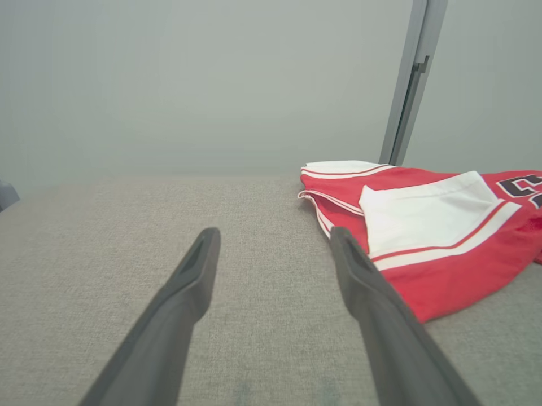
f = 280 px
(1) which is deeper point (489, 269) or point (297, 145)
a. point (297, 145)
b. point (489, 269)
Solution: a
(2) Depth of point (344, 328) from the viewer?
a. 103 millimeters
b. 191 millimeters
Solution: b
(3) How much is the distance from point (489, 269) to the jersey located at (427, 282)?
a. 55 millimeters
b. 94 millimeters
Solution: a
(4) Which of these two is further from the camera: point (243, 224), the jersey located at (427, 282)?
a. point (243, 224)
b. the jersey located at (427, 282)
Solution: a
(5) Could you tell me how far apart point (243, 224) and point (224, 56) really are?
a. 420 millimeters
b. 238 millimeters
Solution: a
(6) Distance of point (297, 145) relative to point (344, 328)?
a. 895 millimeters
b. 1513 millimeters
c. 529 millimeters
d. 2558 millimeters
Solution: c
